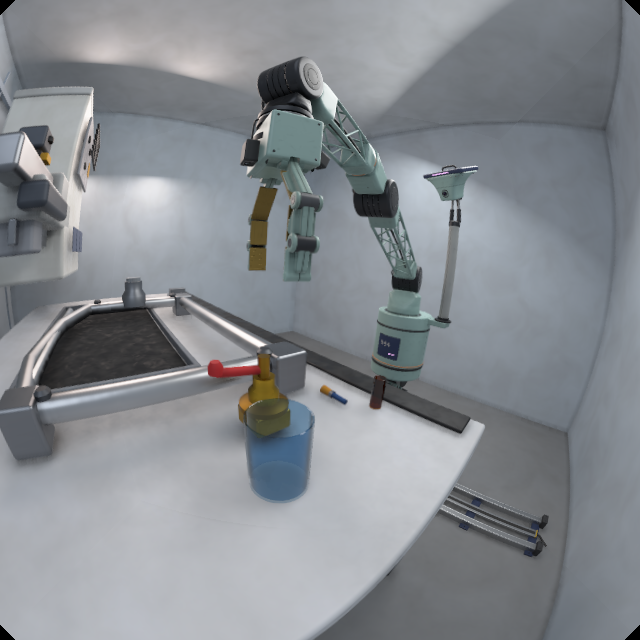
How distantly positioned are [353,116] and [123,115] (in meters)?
2.740

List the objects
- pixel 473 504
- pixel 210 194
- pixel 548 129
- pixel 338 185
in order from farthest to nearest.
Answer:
pixel 338 185 → pixel 210 194 → pixel 548 129 → pixel 473 504

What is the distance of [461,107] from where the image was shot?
1.764m

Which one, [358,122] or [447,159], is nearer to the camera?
[447,159]

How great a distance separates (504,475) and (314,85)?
2222 mm

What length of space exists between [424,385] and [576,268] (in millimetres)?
2048

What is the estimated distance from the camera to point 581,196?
138.4 centimetres

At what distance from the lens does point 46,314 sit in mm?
1158

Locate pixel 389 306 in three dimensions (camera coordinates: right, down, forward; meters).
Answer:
(0.353, -0.069, 1.319)

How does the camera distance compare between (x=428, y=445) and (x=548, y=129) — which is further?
(x=548, y=129)

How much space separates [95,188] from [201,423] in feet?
10.197

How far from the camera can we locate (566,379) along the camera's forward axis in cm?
170.0

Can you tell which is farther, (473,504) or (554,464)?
(554,464)

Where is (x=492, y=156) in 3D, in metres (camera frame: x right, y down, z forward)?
(1.755, -1.663, 1.947)

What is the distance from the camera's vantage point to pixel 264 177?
37.7 cm

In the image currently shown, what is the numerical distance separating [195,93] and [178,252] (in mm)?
1900

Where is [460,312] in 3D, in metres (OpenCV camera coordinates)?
(1.457, -0.078, 2.498)

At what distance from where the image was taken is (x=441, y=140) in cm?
229.8

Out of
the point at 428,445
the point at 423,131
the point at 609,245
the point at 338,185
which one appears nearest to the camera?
the point at 428,445

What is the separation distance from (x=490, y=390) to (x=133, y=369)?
2.915 meters

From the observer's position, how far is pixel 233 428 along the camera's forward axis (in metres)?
0.557

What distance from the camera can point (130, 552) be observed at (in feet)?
0.663

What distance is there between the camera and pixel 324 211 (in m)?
3.705
